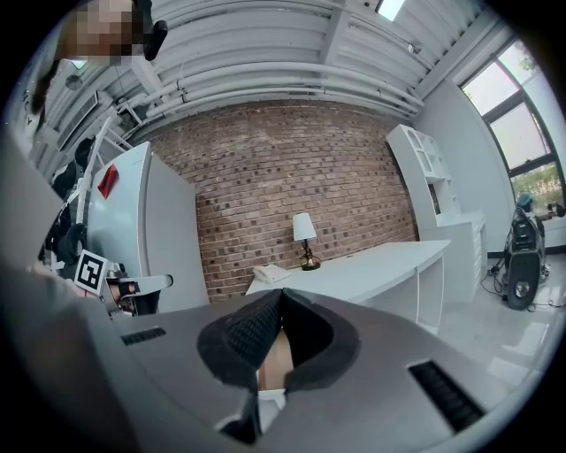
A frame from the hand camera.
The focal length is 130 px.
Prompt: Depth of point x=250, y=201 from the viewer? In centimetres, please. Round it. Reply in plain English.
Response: The depth of point x=250, y=201 is 102 centimetres.

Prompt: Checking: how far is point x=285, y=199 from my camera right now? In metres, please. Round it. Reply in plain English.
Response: Looking through the camera, point x=285, y=199 is about 1.05 metres away.

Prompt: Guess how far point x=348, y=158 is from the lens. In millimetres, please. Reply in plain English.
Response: From the viewpoint of this photo, point x=348, y=158 is 1164 millimetres away.

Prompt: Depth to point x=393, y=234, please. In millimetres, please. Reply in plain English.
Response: Along the camera's viewing axis, point x=393, y=234 is 1106 millimetres out.

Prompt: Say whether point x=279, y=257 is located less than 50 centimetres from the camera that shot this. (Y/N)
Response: N

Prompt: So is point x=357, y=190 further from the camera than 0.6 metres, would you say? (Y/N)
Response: Y

